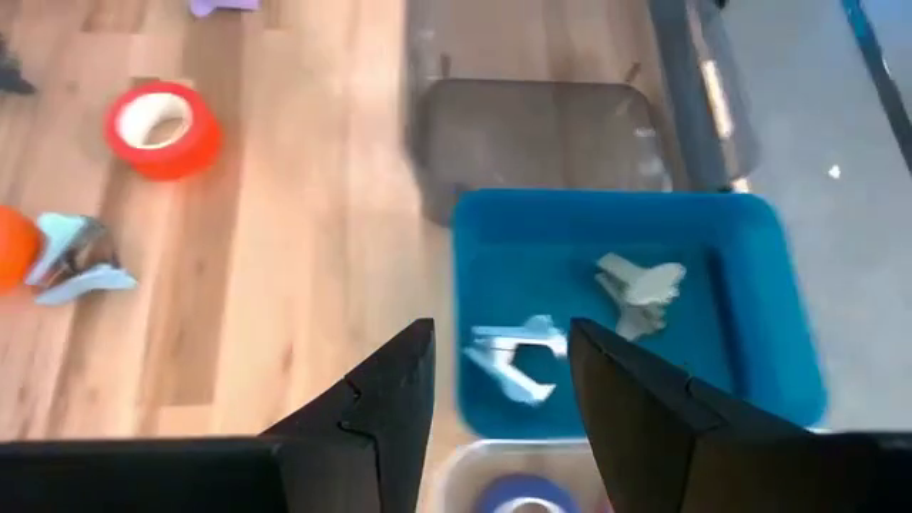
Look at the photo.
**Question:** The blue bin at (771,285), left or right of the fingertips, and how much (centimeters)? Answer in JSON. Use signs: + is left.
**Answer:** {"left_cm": -16.6}

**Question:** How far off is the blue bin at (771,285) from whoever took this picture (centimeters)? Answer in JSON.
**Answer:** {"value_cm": 26.2}

